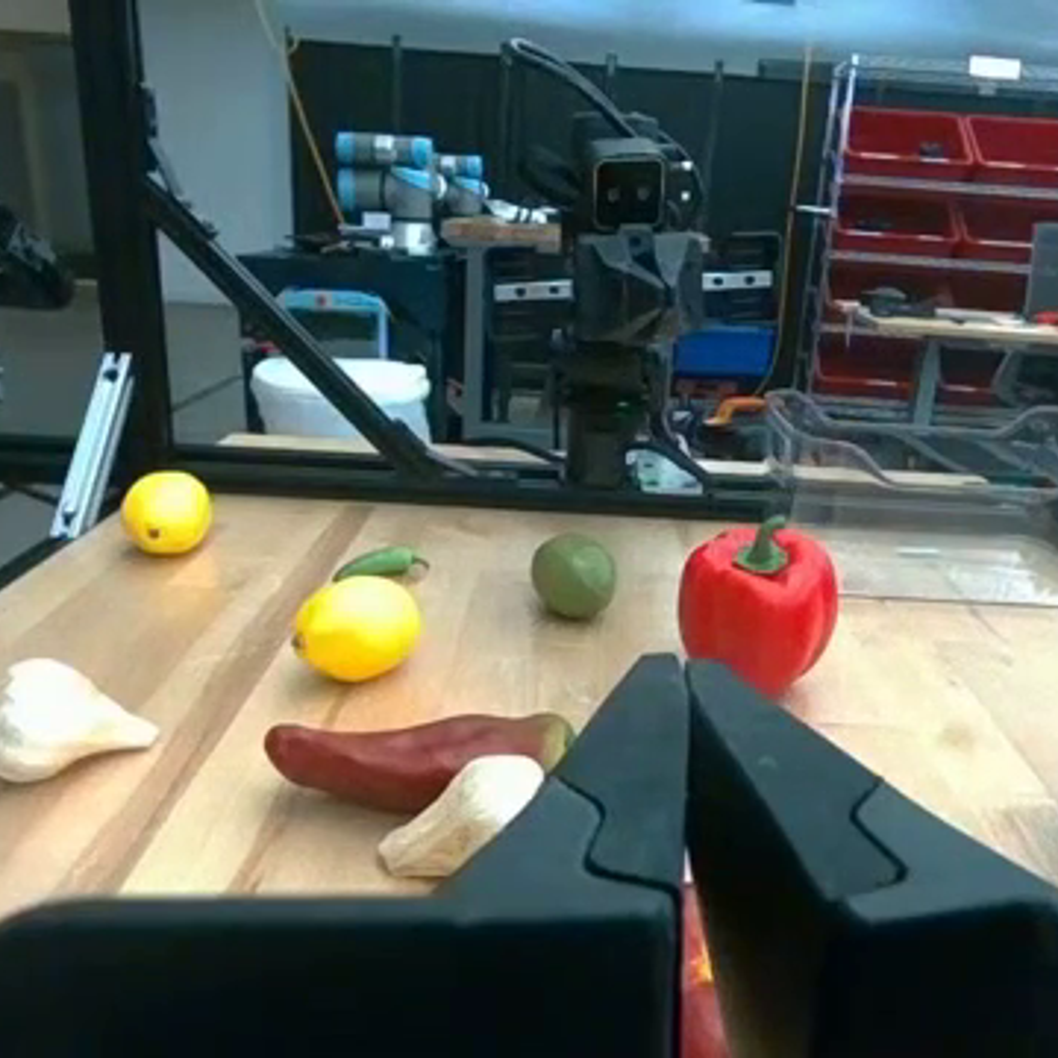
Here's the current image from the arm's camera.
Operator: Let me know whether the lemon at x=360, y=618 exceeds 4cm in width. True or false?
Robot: true
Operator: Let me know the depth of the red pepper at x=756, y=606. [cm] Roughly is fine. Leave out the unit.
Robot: 47
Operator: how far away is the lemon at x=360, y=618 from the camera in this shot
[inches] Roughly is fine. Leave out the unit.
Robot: 18
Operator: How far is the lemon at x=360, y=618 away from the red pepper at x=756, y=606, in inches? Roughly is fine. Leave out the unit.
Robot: 8
